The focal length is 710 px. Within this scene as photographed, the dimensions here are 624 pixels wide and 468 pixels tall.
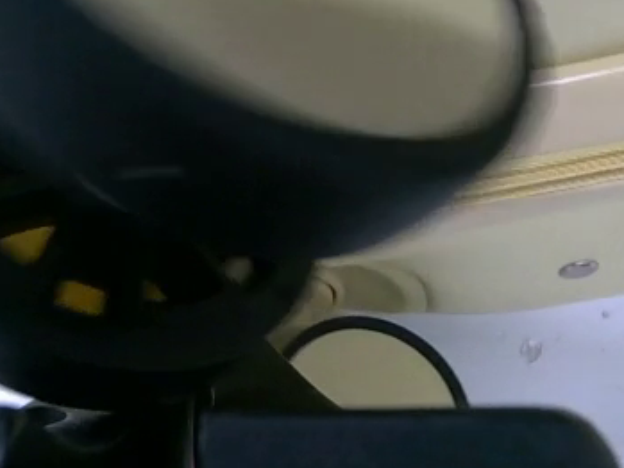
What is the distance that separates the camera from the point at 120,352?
0.07 meters

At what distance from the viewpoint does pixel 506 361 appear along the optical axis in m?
0.23

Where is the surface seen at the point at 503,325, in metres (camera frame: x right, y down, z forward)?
(0.059, 0.028, 0.231)

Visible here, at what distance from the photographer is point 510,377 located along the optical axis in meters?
0.22

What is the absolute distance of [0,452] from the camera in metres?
0.03

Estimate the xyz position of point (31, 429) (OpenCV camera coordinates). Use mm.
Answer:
(-15, 11, 37)

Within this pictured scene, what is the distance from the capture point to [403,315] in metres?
0.23

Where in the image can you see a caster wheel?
[192,24]

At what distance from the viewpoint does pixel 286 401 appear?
81mm

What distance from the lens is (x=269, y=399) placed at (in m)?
0.08

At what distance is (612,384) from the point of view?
0.22 m
